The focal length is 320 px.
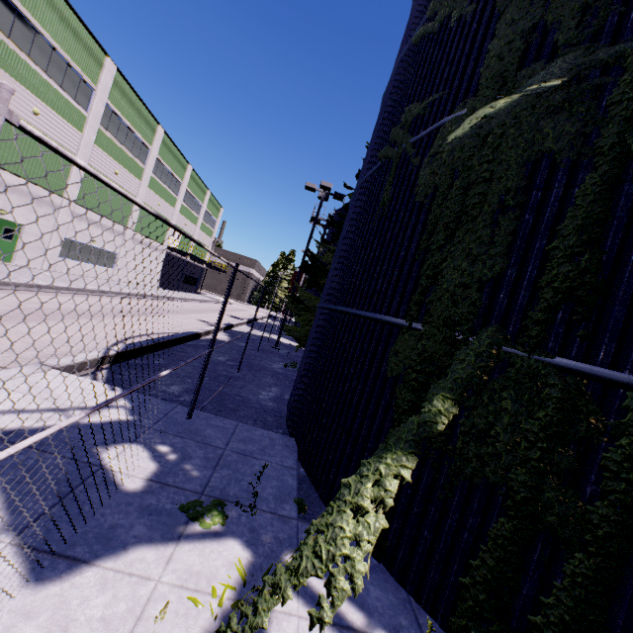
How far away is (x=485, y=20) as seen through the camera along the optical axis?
15.1ft

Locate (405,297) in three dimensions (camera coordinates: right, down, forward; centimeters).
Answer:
(126, -27, 450)

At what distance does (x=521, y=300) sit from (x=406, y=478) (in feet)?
6.97

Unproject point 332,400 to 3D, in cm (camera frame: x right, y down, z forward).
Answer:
(28, 143, 542)

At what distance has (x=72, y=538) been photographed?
283cm

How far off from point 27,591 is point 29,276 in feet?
71.0

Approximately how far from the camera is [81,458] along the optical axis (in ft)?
12.8

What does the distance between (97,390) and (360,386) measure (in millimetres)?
4866

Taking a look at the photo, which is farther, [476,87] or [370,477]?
[476,87]

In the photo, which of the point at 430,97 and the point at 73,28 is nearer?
the point at 430,97

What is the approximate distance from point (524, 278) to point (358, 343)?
2551mm

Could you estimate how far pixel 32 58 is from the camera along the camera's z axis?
16938mm

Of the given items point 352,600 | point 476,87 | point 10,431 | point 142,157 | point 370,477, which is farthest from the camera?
point 142,157

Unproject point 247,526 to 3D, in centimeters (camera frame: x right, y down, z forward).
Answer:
(-79, 242, 364)

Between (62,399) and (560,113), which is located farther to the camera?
(62,399)

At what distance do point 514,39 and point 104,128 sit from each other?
28.3 meters

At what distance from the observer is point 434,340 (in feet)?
12.3

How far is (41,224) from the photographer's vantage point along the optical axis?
20422 millimetres

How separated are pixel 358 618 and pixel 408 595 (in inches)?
30.3

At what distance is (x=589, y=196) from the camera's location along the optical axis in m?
2.93

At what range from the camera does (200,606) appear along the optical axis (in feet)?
8.48

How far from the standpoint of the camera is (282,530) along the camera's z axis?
375cm

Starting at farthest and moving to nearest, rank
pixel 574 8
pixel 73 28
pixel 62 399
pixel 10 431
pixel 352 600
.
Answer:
pixel 73 28 → pixel 62 399 → pixel 10 431 → pixel 574 8 → pixel 352 600
